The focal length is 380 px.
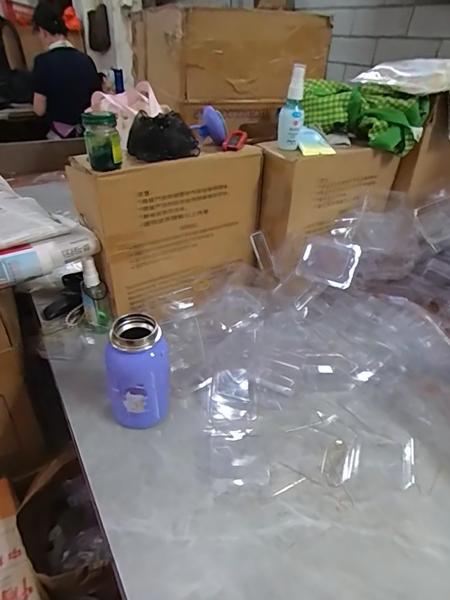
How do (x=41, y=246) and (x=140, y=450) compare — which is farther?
(x=41, y=246)

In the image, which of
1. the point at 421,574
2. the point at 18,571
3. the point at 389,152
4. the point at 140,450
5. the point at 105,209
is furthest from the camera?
the point at 389,152

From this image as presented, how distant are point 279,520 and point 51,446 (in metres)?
0.548

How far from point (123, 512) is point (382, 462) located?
310 millimetres

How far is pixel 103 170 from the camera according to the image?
515 mm

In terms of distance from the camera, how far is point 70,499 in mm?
725

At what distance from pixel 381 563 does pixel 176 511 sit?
21.5 centimetres

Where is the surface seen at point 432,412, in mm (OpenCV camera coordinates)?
(289, 156, 529)

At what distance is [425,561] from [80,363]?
0.501m

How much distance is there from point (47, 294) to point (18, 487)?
1.330 ft

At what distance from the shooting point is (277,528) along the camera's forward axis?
399 millimetres

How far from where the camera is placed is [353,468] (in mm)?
456

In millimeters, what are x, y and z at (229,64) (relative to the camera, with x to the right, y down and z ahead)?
(8, -464, 751)

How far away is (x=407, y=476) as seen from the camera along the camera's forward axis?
454 mm

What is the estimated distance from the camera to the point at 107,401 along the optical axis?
531mm

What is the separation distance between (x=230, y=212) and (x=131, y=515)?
0.463m

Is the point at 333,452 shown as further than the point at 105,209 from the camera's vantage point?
No

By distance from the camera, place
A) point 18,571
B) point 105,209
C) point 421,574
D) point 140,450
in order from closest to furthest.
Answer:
point 421,574, point 140,450, point 105,209, point 18,571

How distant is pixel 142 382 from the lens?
43.9 centimetres

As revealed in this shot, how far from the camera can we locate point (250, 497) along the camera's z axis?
0.428 meters

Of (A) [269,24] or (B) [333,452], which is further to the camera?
(A) [269,24]

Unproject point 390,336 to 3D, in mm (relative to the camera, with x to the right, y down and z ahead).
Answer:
(284, 63, 653)

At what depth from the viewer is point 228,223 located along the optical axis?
656mm
